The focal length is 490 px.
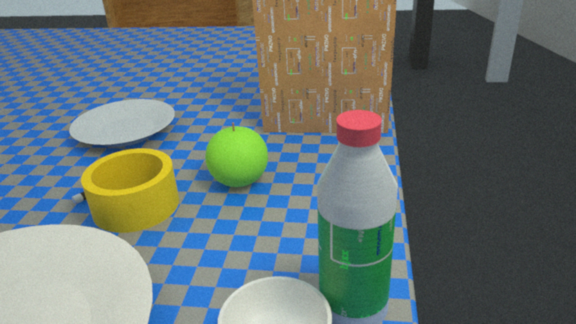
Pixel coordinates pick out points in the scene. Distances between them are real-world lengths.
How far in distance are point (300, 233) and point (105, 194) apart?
0.662 feet

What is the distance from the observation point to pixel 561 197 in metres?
2.044

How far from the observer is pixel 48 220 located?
54.0 cm

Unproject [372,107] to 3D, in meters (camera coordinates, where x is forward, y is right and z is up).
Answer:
(0.658, 0.114, 0.074)

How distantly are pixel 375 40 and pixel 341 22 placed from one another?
0.049 metres

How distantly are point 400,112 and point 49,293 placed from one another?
8.407 ft

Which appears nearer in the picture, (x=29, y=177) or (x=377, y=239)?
(x=377, y=239)

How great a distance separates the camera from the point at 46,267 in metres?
0.464

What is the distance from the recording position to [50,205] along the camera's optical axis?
22.26 inches

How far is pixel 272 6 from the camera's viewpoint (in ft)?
1.980

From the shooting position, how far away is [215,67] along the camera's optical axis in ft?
3.077

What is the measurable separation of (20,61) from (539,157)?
7.196ft

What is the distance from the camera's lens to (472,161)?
232.5cm

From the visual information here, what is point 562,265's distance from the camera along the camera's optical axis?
5.596 feet

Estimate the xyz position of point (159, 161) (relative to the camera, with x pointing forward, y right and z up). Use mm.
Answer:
(554, -146, 0)

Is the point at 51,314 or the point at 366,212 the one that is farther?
the point at 51,314

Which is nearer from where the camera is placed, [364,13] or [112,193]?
[112,193]

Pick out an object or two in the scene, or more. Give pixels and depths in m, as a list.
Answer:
- bottle [356, 222]: 0.336 m
- plate [122, 122]: 0.739 m
